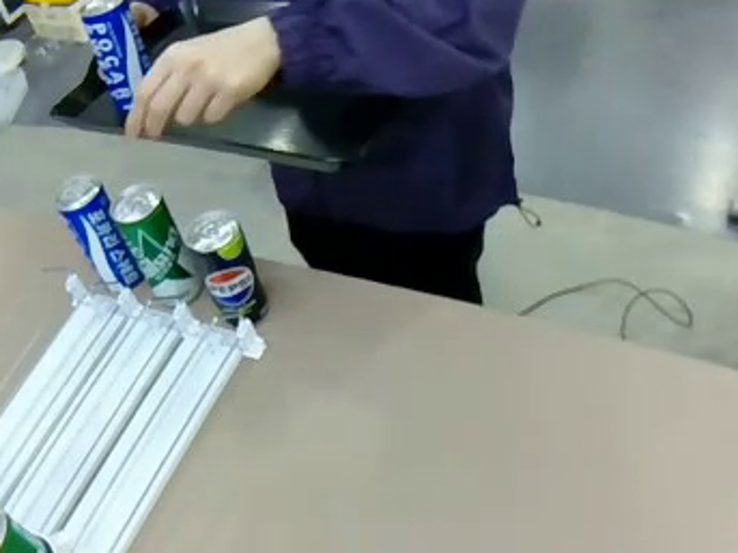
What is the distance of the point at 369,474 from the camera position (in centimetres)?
63.8

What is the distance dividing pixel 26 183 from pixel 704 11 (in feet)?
8.085

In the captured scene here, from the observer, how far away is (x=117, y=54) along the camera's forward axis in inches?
30.17

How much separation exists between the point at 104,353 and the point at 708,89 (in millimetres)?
2163

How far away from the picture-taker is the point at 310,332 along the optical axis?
2.448 ft

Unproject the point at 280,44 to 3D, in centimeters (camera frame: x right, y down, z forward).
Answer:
(-7.1, -19.6, 63.5)

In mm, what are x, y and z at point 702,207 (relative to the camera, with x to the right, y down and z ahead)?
(895, -201, 1978)

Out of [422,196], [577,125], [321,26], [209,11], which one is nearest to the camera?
[321,26]

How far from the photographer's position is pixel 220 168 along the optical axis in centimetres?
232.8

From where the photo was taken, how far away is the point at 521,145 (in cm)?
223.2

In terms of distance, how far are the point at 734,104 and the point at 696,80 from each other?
159mm

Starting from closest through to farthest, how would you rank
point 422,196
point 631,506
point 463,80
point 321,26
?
point 631,506 → point 321,26 → point 463,80 → point 422,196

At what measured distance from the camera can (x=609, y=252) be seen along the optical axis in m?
1.918

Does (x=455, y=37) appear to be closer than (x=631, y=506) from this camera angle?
No

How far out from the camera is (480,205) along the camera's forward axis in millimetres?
983

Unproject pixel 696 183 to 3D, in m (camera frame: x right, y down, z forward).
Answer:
(0.904, -0.272, 2.038)

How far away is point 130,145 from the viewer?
2.475 metres

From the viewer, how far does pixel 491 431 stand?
64.7 cm

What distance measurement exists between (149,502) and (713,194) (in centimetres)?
182.5

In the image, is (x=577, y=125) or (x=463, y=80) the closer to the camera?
(x=463, y=80)

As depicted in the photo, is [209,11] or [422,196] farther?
[422,196]

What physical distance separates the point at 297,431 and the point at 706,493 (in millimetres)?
354

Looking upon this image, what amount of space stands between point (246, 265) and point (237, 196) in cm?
155.1
